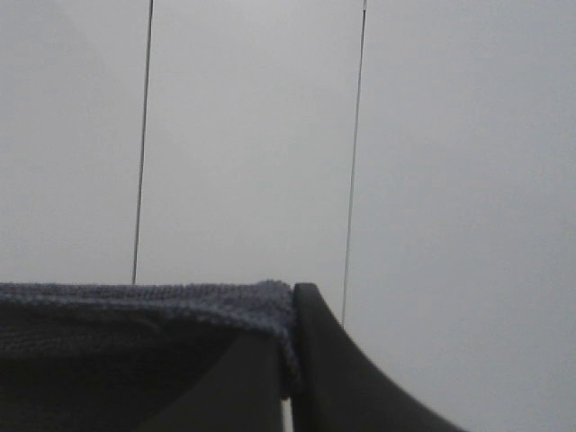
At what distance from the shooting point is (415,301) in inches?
18.28

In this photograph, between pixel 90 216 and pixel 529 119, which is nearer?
pixel 90 216

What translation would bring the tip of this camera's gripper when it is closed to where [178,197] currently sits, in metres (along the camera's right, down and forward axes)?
(-0.096, -0.034, 0.275)

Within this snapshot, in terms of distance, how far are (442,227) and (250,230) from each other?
0.200m

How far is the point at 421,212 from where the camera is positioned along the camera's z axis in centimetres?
45.8

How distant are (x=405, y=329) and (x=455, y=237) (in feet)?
0.357

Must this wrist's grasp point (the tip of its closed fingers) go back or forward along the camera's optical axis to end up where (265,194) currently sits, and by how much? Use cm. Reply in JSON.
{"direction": "forward", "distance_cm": 29.4}

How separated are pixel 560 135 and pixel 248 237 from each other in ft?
1.155

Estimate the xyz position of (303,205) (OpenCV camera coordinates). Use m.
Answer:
(0.015, 0.005, 0.424)

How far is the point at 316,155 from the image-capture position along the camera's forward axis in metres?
0.423

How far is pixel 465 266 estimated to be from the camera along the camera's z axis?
47.5 centimetres

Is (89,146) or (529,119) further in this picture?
(529,119)

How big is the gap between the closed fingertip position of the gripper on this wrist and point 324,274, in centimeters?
31.9

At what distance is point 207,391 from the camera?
6.8 cm

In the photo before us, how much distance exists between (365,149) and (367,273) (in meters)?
0.122

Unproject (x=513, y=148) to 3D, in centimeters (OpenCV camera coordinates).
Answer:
(23.7, -5.5, 47.7)

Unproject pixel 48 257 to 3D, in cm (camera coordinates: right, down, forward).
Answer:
(-19.8, 4.7, 37.5)

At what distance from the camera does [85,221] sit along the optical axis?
37.9 cm

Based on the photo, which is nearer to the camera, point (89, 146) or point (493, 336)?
point (89, 146)

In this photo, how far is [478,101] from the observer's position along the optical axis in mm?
464

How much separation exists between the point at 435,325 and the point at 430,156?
0.577 feet

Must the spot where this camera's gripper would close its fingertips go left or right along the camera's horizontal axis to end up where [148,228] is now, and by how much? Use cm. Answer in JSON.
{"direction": "left", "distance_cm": 12.1}

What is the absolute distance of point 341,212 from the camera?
0.435 metres

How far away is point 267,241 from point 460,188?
20.8 cm

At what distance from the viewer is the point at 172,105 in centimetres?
38.8
